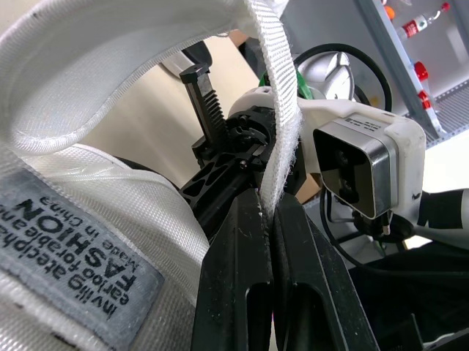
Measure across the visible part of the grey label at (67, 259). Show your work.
Physical size ≈ 2.3 cm
Endpoints: (42, 295), (97, 220)
Apparent size = √((97 − 42)² + (295 − 220)²) = 93 px
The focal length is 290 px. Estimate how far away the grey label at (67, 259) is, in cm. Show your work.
Distance from the camera = focal length × physical size / apparent size = 290 × 2.3 / 93 = 7.2 cm
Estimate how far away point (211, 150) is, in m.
0.164
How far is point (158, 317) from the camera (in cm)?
7.5
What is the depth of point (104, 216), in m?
0.091
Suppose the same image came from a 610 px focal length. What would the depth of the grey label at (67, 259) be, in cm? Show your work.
Distance from the camera = focal length × physical size / apparent size = 610 × 2.3 / 93 = 15.1 cm
